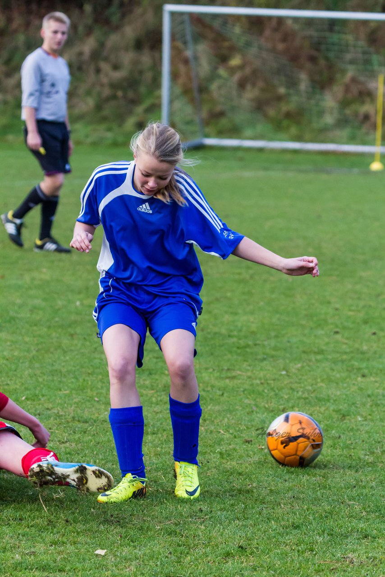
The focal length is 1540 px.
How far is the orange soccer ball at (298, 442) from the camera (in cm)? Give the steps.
Edges: (266, 440), (323, 440)
True span ≈ 24.8 cm
Span in pixels = 323 − 266 = 57 px
Depth = focal length × true span ÷ span in pixels = 1540 × 24.8 ÷ 57 = 670.0 cm
